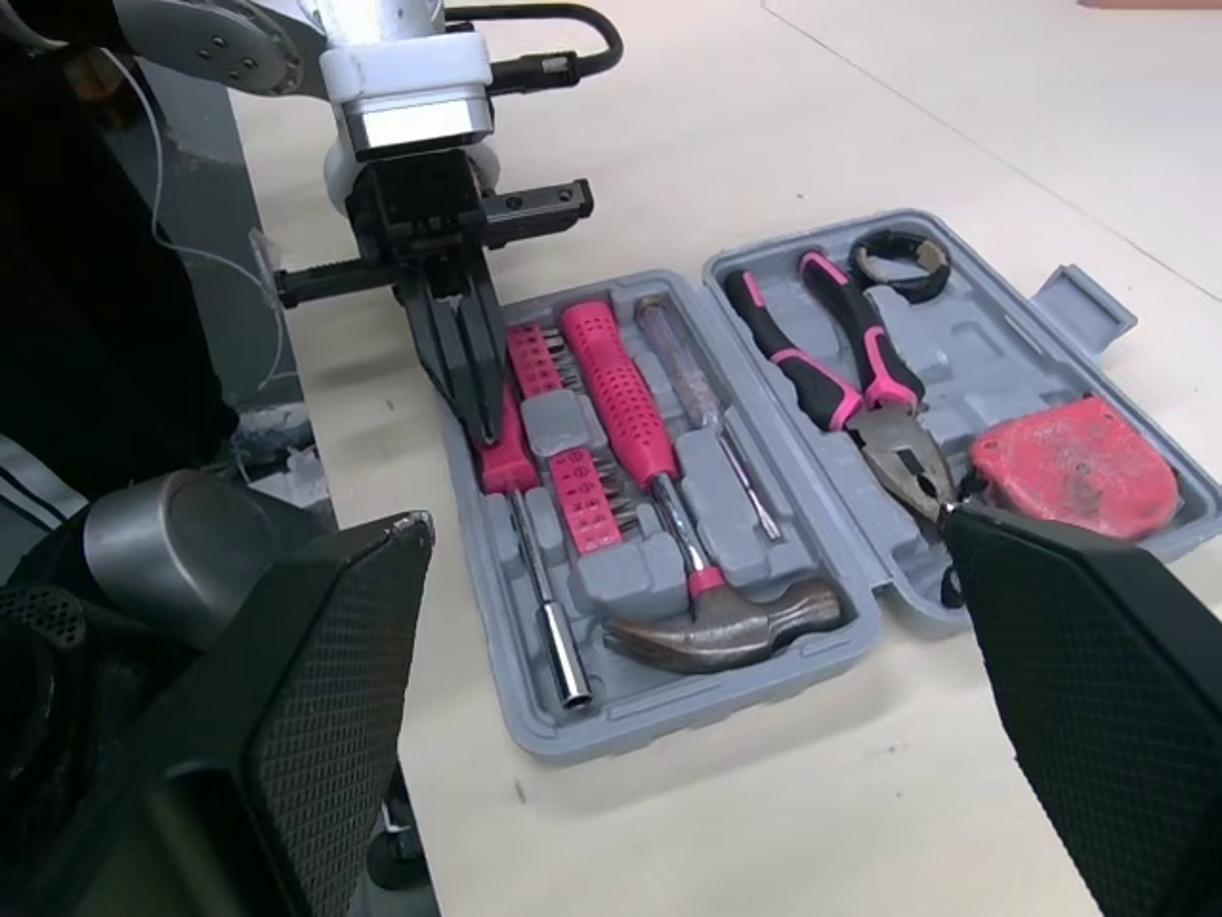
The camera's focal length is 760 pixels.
I'm trying to tell which is farther from the camera, the hammer at 728,631 or the pliers at 875,415. Answer: pliers
Report the depth value at the pink handle at 621,396. Measure in inches. Round it. Digits only. Answer: 12
distance from camera to the tool case at 999,354 in inches? Round it. Digits only. Answer: 12
